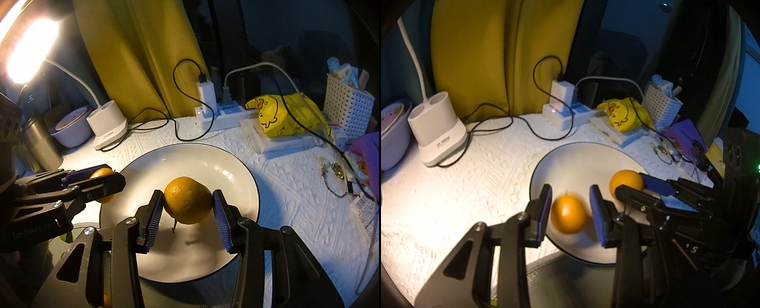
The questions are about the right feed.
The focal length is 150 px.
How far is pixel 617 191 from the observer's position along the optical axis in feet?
0.477

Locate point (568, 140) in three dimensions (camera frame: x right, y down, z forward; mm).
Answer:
(-2, -23, 266)

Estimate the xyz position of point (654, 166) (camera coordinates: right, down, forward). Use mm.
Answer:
(178, 27, 265)

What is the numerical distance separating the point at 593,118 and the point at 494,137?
21.1 centimetres

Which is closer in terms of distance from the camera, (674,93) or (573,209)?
(573,209)

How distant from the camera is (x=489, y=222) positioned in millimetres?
134

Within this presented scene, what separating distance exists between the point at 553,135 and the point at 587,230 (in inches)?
7.02

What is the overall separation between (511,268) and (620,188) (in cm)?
12.8

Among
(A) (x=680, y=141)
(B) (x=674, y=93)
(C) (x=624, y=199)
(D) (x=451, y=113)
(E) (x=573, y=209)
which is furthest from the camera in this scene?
(B) (x=674, y=93)

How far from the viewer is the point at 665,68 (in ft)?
1.887

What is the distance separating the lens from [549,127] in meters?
0.288

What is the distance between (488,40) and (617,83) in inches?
11.42

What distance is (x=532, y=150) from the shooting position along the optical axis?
0.232m

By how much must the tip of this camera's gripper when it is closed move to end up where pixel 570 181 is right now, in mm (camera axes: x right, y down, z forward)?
(2, 3, 64)

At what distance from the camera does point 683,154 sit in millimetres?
287

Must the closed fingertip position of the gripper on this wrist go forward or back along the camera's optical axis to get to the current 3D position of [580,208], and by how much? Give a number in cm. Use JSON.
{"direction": "back", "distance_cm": 2.7}

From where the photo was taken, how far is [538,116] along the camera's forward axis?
30.8 cm

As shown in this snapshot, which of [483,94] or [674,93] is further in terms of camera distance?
[674,93]

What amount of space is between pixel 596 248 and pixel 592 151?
143 mm

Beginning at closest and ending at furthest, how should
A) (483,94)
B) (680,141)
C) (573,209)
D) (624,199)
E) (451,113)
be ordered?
(573,209), (624,199), (451,113), (483,94), (680,141)

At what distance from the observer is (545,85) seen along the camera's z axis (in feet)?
0.874

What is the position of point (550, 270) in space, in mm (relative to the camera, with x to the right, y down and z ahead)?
(-19, 119, 111)

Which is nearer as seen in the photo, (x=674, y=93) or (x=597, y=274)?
(x=597, y=274)

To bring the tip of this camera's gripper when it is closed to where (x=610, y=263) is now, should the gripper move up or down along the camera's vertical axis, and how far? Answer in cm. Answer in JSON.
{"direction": "down", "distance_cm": 6.7}

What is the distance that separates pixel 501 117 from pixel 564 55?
179 mm

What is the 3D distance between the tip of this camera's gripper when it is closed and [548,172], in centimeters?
6.0

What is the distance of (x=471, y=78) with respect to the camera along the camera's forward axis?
7.29 inches
